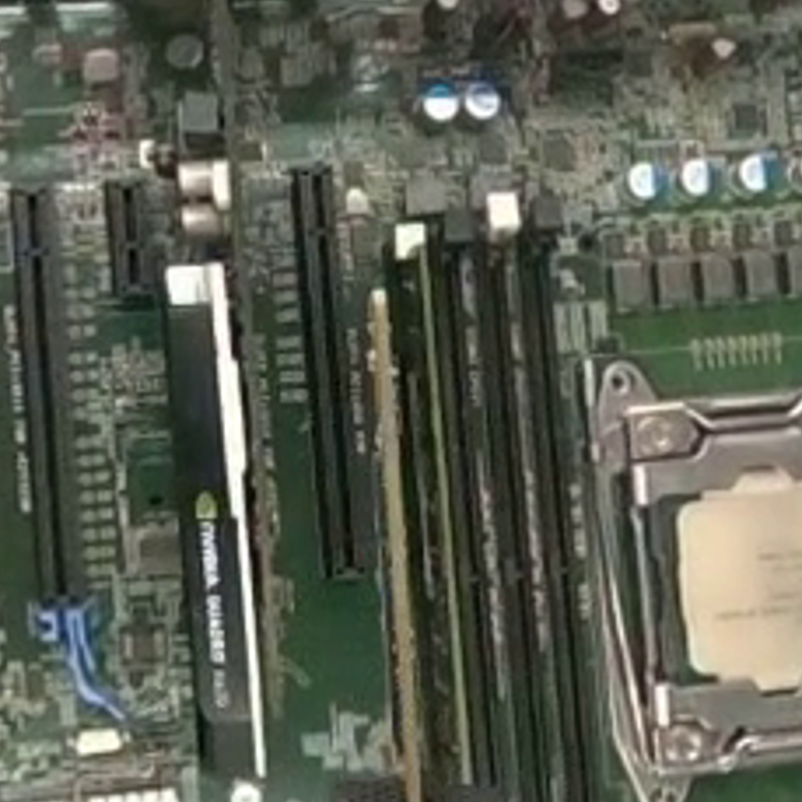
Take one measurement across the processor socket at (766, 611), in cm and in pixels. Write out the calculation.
Real size: about 8.3 cm
Opposite edges: (738, 398), (787, 762)
Size in pixels = sqrt((787 - 738)^2 + (762 - 398)^2) = 367 px
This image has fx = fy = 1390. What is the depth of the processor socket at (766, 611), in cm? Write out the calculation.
Depth = focal length * real size / size in pixels = 1390 * 8.3 / 367 = 31.4 cm
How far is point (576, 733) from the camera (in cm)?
30.8
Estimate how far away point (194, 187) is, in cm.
24.9
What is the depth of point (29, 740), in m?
0.298
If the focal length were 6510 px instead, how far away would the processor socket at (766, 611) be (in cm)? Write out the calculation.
Depth = focal length * real size / size in pixels = 6510 * 8.3 / 367 = 147.2 cm
